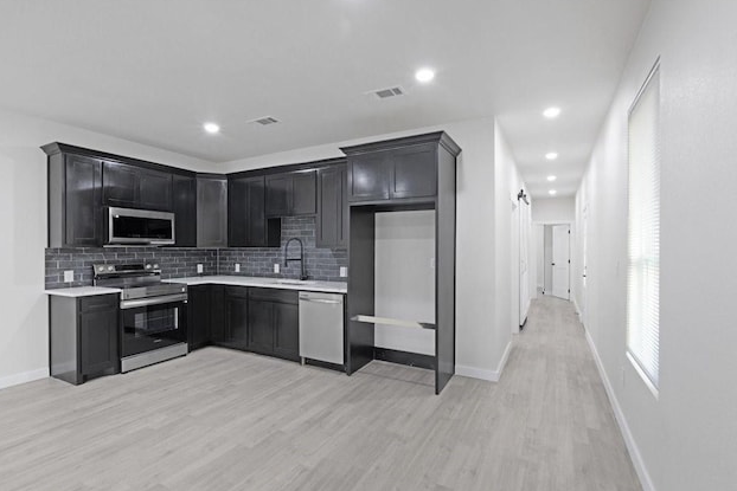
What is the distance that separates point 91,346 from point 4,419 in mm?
910

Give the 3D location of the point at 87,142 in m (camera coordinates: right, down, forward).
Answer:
(-3.32, -1.22, 4.33)

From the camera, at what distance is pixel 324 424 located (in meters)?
2.94

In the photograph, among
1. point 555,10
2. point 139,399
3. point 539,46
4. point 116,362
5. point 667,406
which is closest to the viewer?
point 667,406

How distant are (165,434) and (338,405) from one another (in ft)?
4.48

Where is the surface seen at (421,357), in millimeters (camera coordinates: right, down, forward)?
(621, 1324, 4331)

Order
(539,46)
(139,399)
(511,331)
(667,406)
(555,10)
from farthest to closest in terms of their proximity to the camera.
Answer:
(511,331), (139,399), (539,46), (555,10), (667,406)

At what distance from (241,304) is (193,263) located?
1360 mm

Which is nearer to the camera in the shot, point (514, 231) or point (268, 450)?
point (268, 450)

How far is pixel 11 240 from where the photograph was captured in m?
3.73

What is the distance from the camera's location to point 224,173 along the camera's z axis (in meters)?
6.12

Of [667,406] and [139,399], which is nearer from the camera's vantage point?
[667,406]

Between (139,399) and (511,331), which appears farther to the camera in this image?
(511,331)

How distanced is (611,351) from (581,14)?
279 cm

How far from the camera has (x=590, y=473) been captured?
232 centimetres

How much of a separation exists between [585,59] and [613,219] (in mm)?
1433

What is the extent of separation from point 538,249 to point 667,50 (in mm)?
9667

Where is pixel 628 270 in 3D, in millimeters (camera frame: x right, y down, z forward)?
(1962, 187, 2778)

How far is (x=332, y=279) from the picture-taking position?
5031mm

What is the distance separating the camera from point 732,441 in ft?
3.82

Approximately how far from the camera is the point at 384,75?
118 inches

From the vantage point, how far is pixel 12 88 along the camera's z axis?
3193 millimetres

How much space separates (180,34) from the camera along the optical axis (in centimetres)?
241
